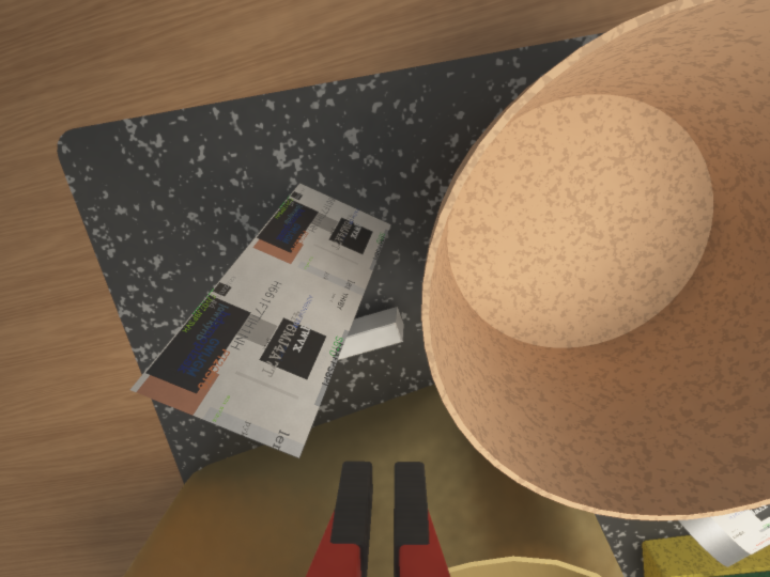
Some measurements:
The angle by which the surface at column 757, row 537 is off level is 5 deg.
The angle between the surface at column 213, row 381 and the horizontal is 68 deg.
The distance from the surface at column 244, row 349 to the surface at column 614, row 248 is 21.1 centimetres.
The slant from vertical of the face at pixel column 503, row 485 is 0 deg.
